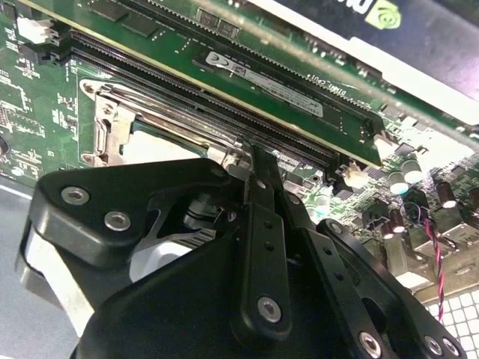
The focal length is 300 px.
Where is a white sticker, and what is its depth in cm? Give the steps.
Location: (215, 59)
Endpoints: (208, 56), (322, 112)
Size in pixels = √((322 − 208)² + (112 − 56)²) = 127 px
True size ≈ 4.8 cm
Depth = focal length × true size / size in pixels = 300 × 4.8 / 127 = 11.3 cm
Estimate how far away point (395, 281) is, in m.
0.10
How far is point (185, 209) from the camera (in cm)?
10.8
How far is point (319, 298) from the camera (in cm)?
7.7
